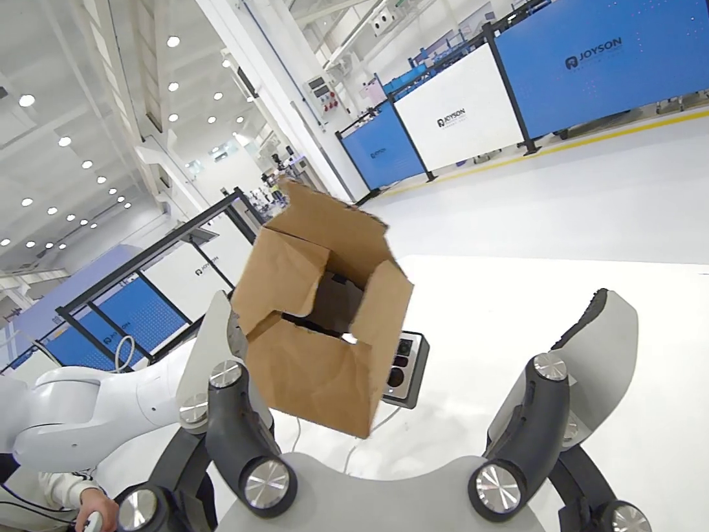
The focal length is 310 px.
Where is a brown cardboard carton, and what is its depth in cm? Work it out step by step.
Location: (306, 255)
Edges: (239, 280), (399, 334)
Size in pixels = √((399 − 239)² + (334 − 280)²) = 169 px
Actual size ≈ 8.1 cm
Depth = focal length × actual size ÷ size in pixels = 310 × 8.1 ÷ 169 = 14.9 cm
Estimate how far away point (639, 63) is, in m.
1.902
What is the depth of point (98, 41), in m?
3.185
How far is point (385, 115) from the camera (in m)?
3.652
